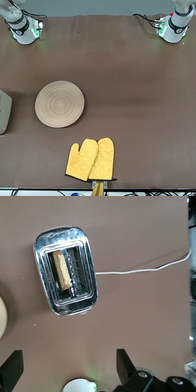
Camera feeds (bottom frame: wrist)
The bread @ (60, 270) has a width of 1.3 inches.
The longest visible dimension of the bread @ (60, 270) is 4.3 inches.
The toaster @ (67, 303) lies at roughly 18.5 inches from the camera.
